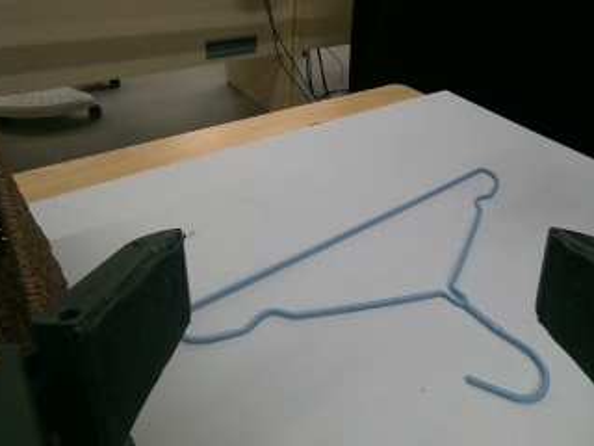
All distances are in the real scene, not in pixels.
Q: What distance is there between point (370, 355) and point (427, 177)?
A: That's roughly 253 mm.
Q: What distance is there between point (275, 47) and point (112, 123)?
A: That's roughly 733 mm.
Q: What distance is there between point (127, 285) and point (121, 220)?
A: That's roughly 331 mm.
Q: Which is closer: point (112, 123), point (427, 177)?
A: Point (427, 177) is closer.
